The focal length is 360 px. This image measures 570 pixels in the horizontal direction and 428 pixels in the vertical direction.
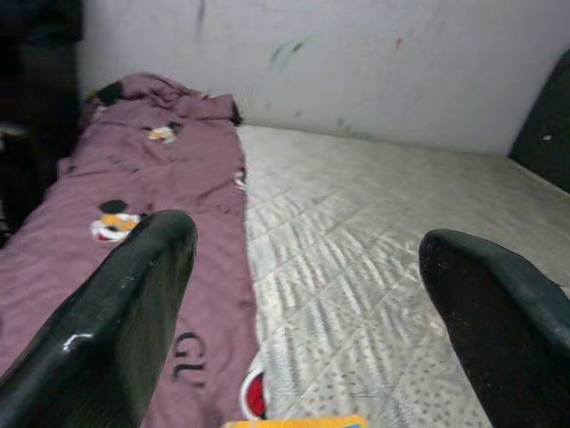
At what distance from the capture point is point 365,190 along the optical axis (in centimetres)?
107.9

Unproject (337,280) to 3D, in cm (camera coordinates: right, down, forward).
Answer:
(10.2, 13.3, 70.2)

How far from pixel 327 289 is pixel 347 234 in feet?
0.681

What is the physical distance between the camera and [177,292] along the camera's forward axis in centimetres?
8.9

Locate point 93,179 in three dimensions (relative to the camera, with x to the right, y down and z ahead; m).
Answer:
(-0.438, -0.073, 0.821)

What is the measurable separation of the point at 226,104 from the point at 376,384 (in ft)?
3.345

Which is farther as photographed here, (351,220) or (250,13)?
(250,13)

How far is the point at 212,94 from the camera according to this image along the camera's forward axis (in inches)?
52.48

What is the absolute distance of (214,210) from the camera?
780 millimetres

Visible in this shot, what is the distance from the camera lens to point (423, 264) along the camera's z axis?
102 millimetres

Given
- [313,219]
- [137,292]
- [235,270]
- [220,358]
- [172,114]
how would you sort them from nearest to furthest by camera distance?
1. [137,292]
2. [220,358]
3. [235,270]
4. [313,219]
5. [172,114]

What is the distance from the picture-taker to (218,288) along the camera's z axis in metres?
0.586

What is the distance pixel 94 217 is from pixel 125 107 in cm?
56.6

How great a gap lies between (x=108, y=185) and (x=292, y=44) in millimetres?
846

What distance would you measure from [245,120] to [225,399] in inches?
44.74

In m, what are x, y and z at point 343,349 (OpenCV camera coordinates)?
(0.090, 0.216, 0.561)

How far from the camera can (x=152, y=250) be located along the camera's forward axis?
75 mm

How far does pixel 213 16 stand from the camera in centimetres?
121.0

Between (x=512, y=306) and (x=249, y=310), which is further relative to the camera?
(x=249, y=310)

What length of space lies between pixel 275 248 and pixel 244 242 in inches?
2.87

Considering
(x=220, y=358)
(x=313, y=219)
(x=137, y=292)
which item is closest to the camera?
(x=137, y=292)

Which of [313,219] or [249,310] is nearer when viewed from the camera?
[249,310]

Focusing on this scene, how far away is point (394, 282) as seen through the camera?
728 millimetres
